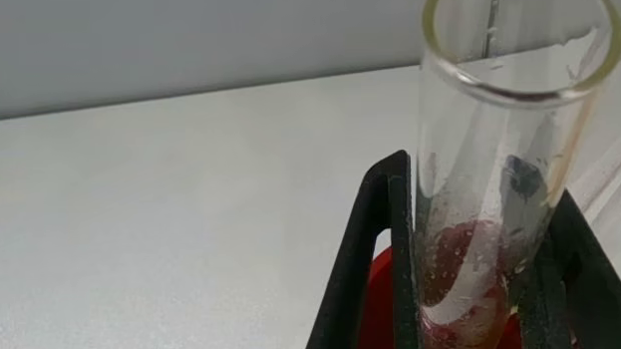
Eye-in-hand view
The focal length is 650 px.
sensor-to-spot at x=22, y=168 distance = 322 millimetres.
the spot at x=312, y=142 camera depth = 312 millimetres.
sensor-to-spot at x=32, y=192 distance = 314 millimetres.
depth to the spot at x=82, y=269 = 289 millimetres.
the spot at x=311, y=263 camera distance = 277 millimetres.
the spot at x=13, y=342 z distance from camera = 274 millimetres.
